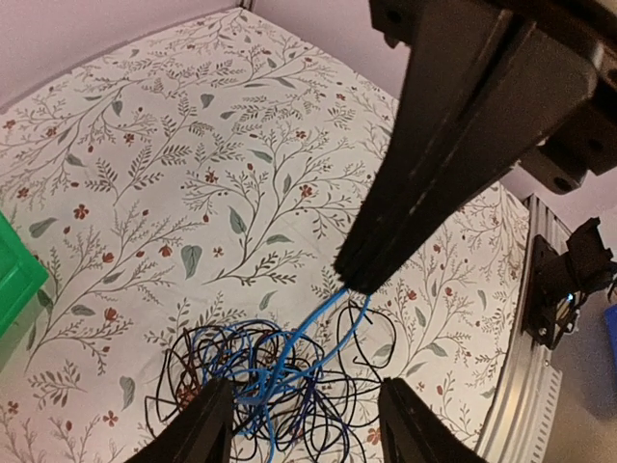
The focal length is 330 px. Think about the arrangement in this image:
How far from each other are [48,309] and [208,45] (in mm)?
447

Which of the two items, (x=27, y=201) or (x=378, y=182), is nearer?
(x=378, y=182)

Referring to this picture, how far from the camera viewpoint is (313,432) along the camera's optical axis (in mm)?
241

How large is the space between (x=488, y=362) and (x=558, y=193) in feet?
1.008

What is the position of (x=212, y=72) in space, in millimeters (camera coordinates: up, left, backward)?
(225, 135, -430)

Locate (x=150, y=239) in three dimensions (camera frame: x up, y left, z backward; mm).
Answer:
(-12, 144, -284)

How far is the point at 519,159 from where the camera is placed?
61 mm

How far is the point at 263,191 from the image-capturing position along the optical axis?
1.149 ft

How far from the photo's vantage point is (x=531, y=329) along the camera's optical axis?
1.179ft

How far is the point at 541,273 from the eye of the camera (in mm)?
405

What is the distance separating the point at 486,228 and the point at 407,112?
44.8cm

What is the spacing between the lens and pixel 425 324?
327 millimetres

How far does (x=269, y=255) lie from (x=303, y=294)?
0.050 m

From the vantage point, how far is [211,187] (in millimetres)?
333

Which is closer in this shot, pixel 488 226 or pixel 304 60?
pixel 488 226

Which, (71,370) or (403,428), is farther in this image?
(71,370)

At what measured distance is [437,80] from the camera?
6.4 centimetres
